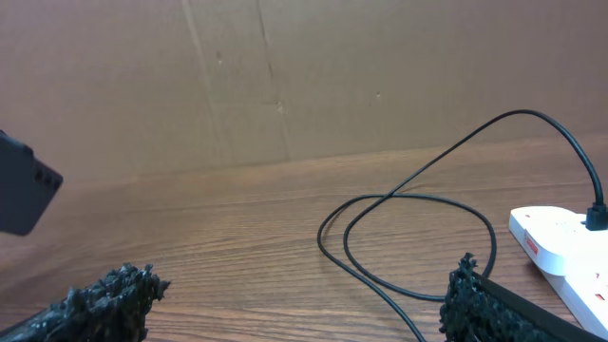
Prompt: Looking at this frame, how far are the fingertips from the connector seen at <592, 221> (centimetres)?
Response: 28.8 centimetres

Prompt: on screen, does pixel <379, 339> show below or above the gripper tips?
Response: below

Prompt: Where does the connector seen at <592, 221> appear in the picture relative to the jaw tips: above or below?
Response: above

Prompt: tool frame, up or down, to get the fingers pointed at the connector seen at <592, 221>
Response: down

